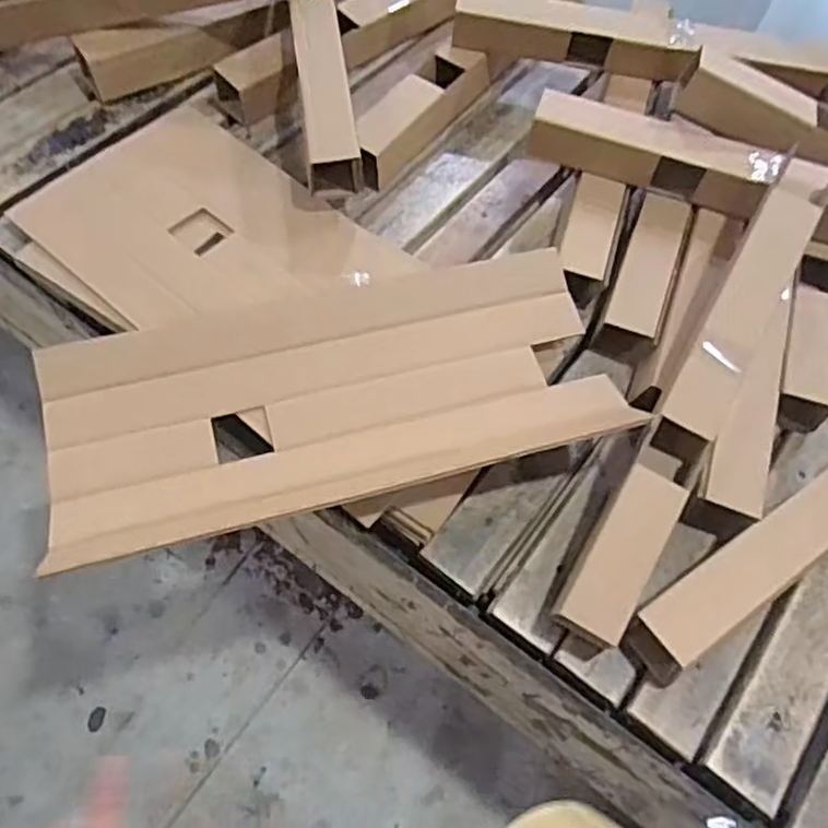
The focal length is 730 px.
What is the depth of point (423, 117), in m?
1.127
